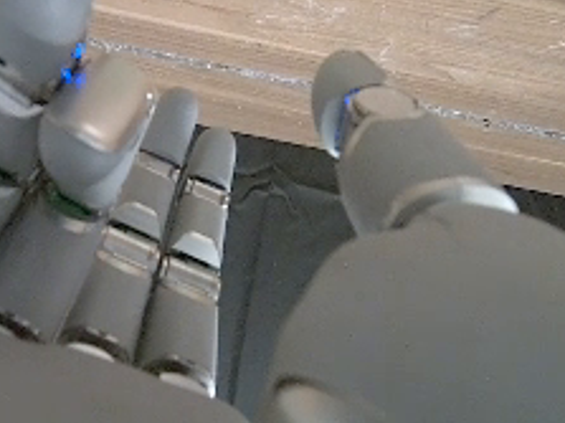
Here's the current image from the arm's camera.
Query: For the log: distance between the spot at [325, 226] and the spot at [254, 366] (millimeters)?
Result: ~195 mm
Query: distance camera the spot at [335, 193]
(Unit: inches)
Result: Maybe 31.3 in.
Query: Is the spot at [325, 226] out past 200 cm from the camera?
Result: nope
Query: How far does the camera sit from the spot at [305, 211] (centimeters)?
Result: Approximately 78.2 cm.
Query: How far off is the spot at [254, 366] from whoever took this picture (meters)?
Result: 0.760 m, roughly.
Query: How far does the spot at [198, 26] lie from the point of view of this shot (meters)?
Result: Roughly 0.397 m from the viewpoint.
